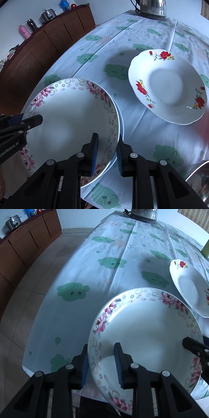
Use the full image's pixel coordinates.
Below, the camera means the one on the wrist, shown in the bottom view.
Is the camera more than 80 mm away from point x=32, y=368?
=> yes
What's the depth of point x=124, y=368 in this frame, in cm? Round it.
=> 7 cm
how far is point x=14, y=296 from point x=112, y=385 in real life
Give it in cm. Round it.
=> 177 cm
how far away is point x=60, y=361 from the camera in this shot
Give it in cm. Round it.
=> 15 cm
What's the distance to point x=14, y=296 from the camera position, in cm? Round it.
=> 115 cm
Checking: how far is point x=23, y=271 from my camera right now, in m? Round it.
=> 1.22 m
